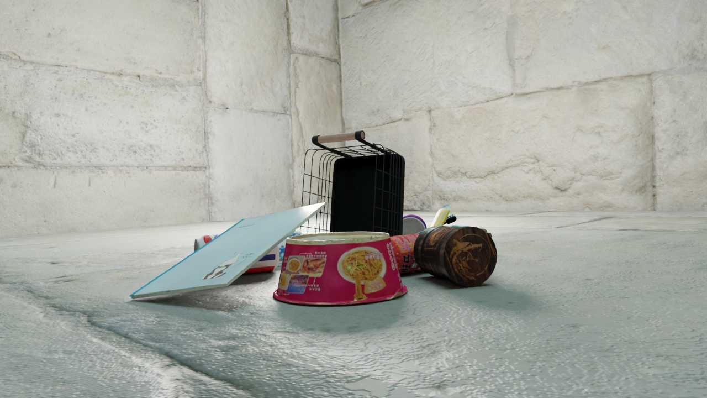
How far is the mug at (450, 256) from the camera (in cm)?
72.8
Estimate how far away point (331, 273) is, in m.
0.635
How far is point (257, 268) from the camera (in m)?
0.824
